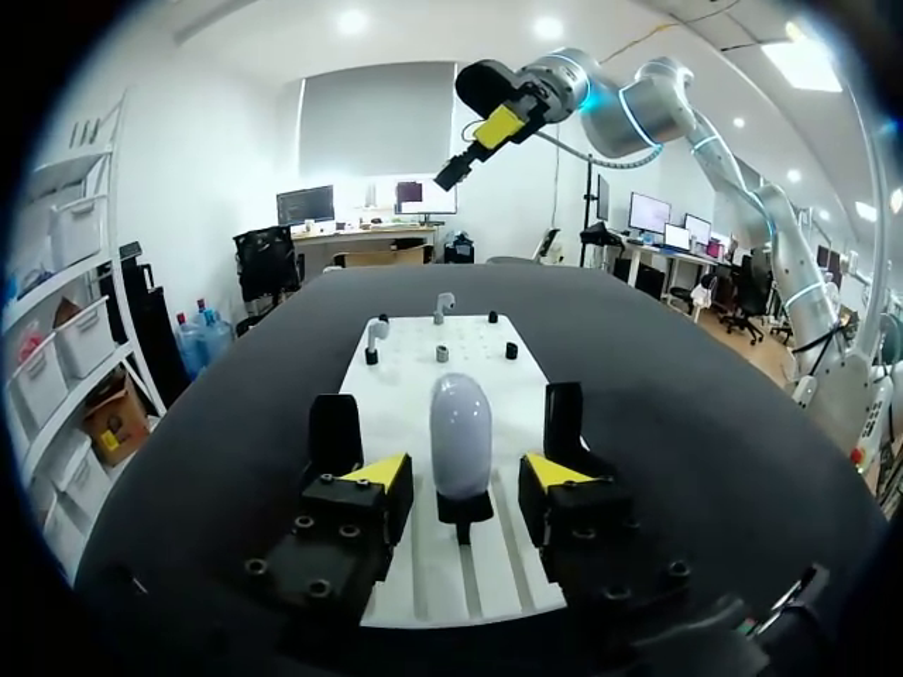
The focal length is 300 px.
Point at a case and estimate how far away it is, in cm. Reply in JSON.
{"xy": [462, 429], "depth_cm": 10.0}
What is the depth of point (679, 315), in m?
0.41
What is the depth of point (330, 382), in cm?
22.8
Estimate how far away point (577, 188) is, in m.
2.55
